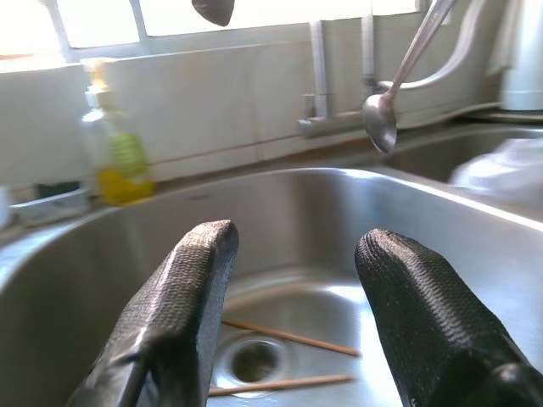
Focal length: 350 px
From the point at (158,209), how far is the drain near (248,363), in cm?
=> 23.6cm
From the point at (312,89), how far is the spoon near (379,119), in cm?
=> 13.4cm
From the point at (79,50), how far is the point at (408,149), in cm?
=> 52.7cm
